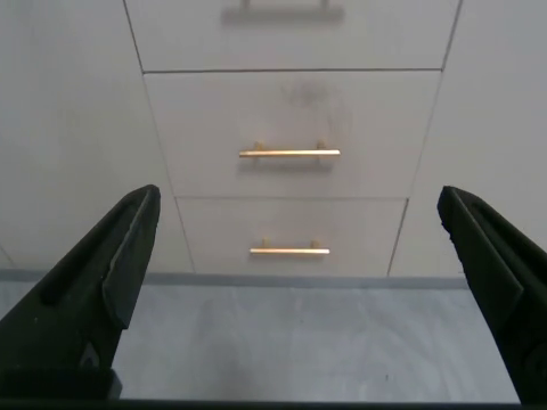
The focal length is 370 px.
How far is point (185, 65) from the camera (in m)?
0.508
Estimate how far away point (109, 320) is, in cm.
8.8
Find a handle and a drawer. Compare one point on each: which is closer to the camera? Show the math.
Handle: at (315, 251), depth: about 76.9 cm
Drawer: at (198, 34), depth: about 48.0 cm
Comparison: 48.0 < 76.9
Closer to the camera: drawer
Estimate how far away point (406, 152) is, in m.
0.605
